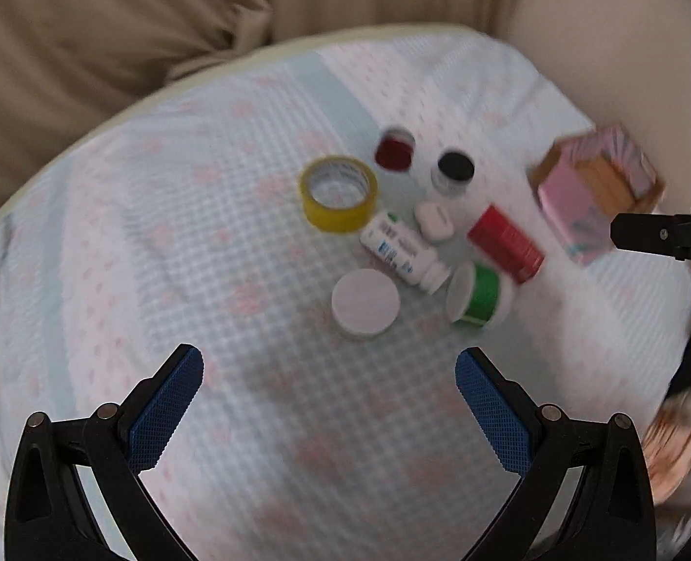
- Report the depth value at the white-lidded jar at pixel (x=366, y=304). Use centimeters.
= 31.1
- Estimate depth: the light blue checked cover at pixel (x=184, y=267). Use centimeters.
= 33.8
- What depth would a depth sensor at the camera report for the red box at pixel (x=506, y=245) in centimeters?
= 32.9
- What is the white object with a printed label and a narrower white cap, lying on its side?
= It is a small white plastic bottle.
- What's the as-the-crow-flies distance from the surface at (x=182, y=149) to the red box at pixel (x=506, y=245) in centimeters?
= 50.3
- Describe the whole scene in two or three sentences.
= A group of small items, including bottles, jars, a roll of tape and a small box, sits on a pale checked and floral cover. An open box stands near the right edge, and brown fabric hangs along the top left. Two black gripper fingers with blue pads reach in from the bottom.
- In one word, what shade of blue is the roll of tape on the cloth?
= Yellow
